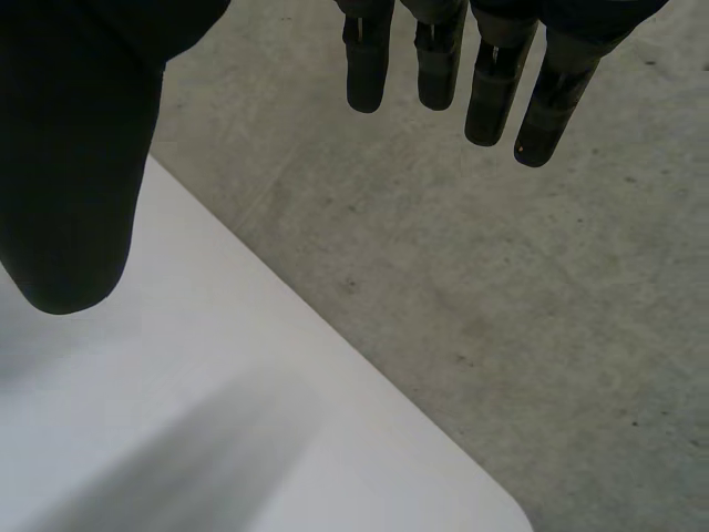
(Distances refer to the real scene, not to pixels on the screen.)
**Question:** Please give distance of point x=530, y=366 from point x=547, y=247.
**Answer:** about 6.9 in

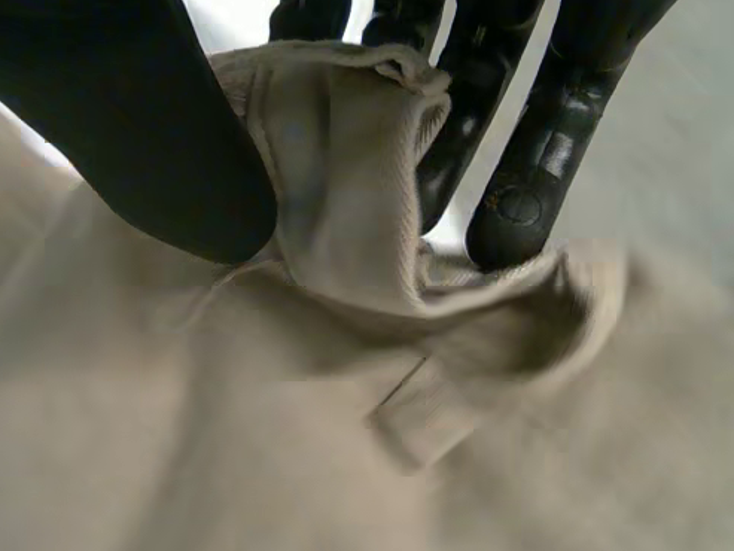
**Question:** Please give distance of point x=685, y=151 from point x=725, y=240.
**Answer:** about 3.9 in

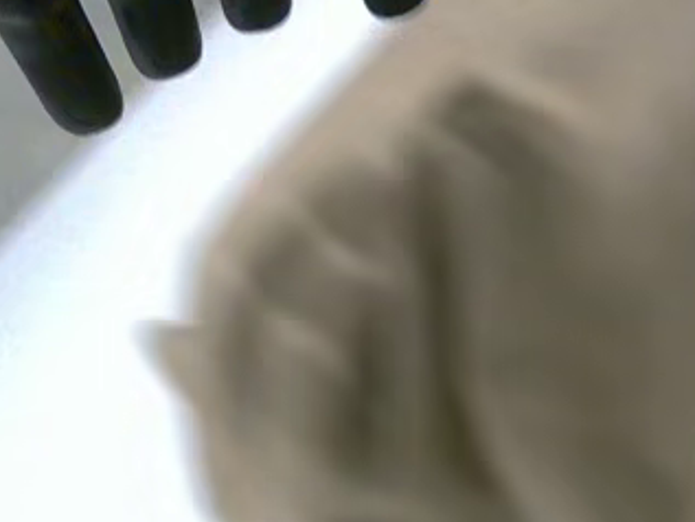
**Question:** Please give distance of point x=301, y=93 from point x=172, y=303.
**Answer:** about 6.7 in

